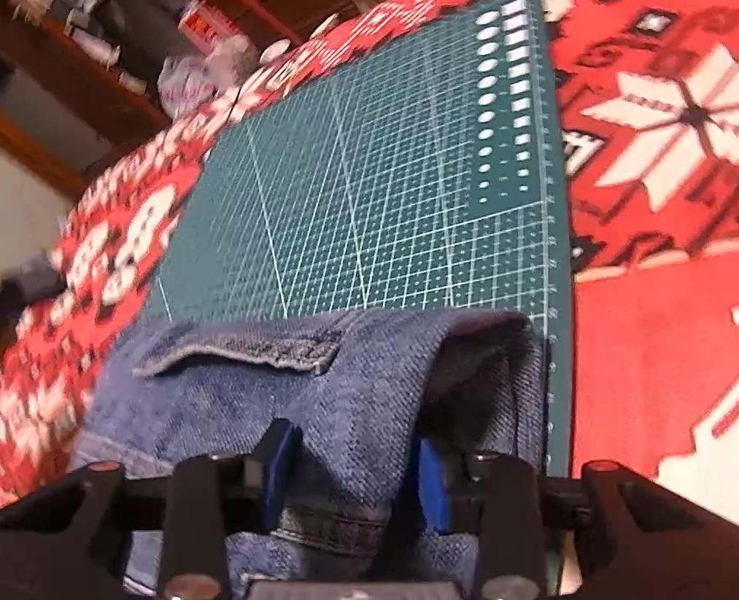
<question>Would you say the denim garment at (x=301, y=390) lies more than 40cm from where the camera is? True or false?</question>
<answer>false</answer>
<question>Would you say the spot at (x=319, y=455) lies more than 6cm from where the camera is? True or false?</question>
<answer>true</answer>
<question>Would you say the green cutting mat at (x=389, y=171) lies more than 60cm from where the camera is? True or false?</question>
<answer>false</answer>
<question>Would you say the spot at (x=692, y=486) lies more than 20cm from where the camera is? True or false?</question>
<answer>false</answer>
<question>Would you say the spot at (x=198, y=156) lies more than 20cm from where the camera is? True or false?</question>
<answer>true</answer>
